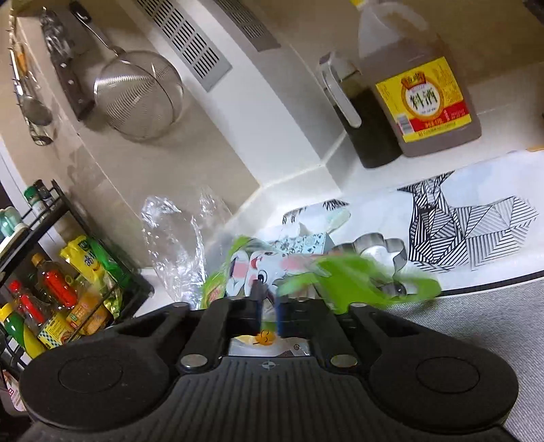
Quick sanity check: the spot at pixel (168, 148) more than 23 cm out from the camera? True or false? Answer: true
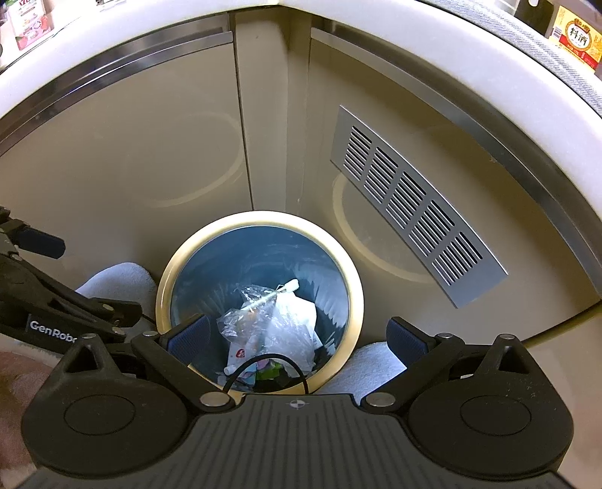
Quick sanity check: the spot at pixel (493, 162) more than 6 cm out from the camera? True or false? Answer: true
